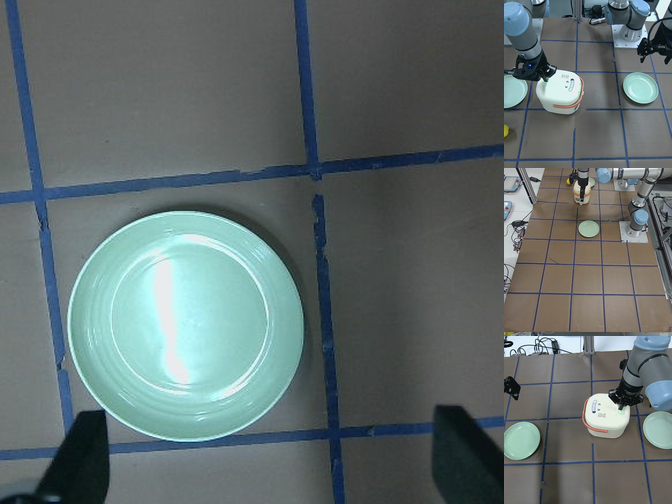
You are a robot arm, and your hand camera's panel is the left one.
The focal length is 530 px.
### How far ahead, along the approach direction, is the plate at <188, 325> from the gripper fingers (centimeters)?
Looks like 31.4 centimeters.

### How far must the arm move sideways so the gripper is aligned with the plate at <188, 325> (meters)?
Maybe 0.045 meters left.

